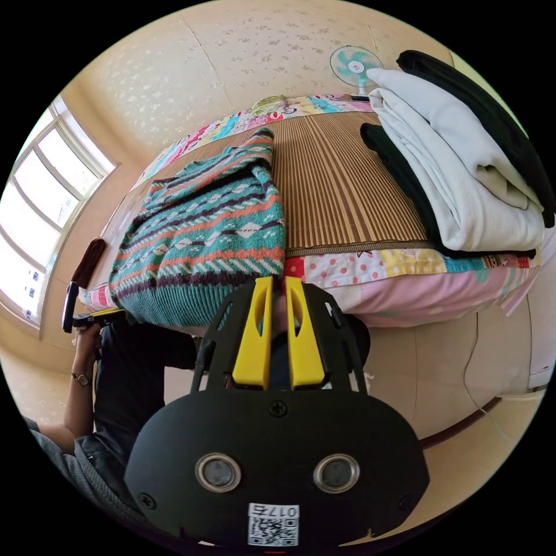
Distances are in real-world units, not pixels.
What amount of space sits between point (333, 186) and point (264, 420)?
36.7 cm

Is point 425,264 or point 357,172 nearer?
point 425,264

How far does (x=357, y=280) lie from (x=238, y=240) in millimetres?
198

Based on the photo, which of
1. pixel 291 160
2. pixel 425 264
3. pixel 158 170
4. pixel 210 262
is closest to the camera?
pixel 425 264

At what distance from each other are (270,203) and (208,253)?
141mm

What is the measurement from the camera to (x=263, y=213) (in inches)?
10.74

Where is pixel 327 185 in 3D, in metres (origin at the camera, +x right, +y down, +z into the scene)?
(0.101, -0.207, 0.296)

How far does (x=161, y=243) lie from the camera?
0.333m

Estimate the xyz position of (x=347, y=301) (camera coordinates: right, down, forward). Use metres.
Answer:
(0.097, 0.024, 0.219)

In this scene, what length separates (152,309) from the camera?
316mm

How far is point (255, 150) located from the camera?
0.343 meters

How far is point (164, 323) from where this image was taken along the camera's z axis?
32.7 cm

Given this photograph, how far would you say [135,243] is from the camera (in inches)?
15.82

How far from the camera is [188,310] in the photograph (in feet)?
0.938

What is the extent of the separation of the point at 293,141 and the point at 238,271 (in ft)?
1.651

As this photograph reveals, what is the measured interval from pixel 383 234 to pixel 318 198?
0.451ft

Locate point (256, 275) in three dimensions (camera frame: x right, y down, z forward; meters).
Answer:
(-0.033, -0.013, 0.236)

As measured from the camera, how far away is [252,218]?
27.9 cm

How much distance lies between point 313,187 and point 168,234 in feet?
1.184

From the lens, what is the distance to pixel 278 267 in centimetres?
23.2

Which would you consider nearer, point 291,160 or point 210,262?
point 210,262

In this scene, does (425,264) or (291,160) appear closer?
(425,264)

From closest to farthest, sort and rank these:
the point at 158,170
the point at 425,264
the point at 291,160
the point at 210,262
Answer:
the point at 425,264, the point at 210,262, the point at 291,160, the point at 158,170
